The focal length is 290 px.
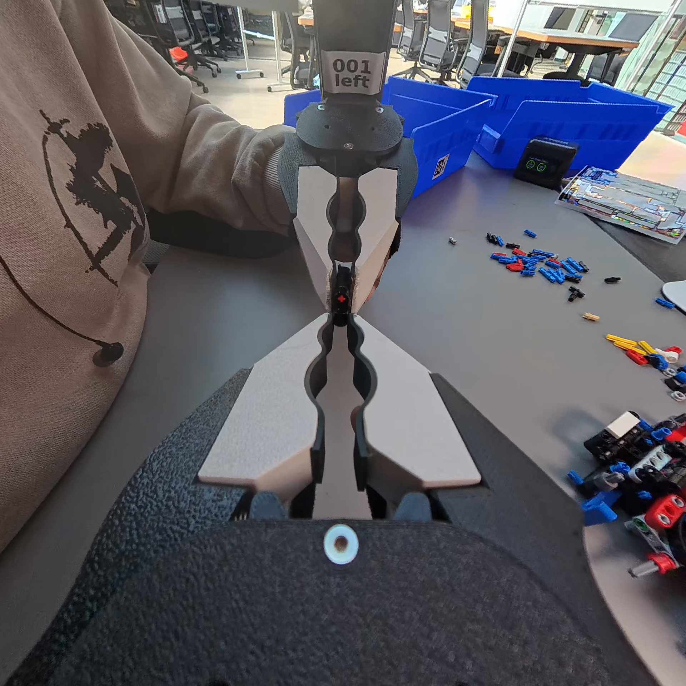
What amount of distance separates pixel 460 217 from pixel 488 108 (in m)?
0.218

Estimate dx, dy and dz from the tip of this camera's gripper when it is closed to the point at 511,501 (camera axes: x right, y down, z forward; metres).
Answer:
(0.035, 0.047, -0.093)

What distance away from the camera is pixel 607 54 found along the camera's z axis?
258.8cm

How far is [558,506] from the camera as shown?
0.059 m

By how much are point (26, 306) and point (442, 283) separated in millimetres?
331

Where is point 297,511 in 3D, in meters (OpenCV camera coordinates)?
(-0.027, 0.100, 0.170)

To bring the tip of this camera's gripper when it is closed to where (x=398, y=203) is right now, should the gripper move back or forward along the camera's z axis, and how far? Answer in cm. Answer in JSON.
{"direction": "forward", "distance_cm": 2.4}

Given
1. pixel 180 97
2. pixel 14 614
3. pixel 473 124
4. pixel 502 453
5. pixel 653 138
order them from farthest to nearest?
pixel 653 138
pixel 473 124
pixel 180 97
pixel 14 614
pixel 502 453

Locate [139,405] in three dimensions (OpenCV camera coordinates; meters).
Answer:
(-0.147, 0.045, 0.209)

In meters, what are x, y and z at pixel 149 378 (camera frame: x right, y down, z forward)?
(-0.150, 0.027, 0.224)

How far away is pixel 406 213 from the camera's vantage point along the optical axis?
1.368ft

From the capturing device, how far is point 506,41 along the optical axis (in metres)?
2.644

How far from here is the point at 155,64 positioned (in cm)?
27.9

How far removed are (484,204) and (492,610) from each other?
51.9cm

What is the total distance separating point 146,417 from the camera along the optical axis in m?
0.204

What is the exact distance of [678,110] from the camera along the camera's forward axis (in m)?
3.428

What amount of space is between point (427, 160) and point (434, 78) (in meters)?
5.027

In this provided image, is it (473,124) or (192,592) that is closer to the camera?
(192,592)

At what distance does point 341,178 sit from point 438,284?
0.532ft

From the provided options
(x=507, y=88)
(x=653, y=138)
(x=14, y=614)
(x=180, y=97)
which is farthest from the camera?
(x=653, y=138)

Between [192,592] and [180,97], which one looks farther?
[180,97]

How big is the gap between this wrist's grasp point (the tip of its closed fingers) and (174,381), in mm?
155

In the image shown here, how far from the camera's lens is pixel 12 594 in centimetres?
14.2

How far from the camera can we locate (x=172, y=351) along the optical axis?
24.2 cm

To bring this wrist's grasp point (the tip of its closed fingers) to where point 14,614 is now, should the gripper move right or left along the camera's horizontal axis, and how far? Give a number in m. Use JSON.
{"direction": "left", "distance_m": 0.157}

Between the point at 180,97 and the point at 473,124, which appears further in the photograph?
the point at 473,124

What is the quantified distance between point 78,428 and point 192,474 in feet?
0.591
